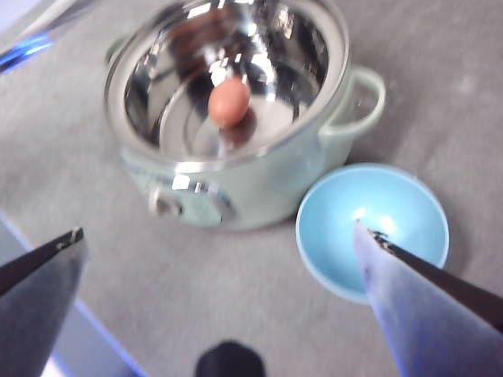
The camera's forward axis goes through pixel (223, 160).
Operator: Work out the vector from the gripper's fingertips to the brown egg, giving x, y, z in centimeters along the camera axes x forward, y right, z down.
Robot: (28.3, 0.6, -9.2)
